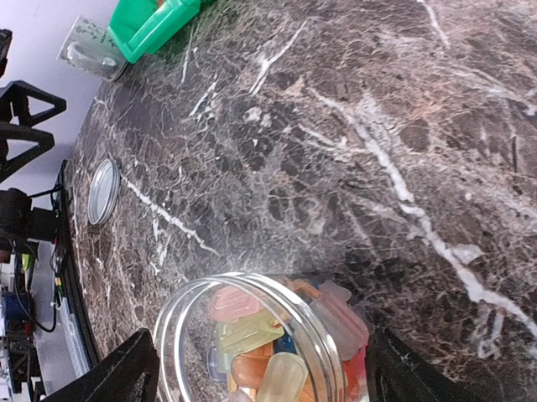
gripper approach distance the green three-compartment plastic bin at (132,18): 34.6 centimeters.
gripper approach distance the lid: 25.5 centimeters.
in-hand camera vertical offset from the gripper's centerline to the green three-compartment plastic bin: Up 18.3 centimeters.
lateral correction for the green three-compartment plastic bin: Left.
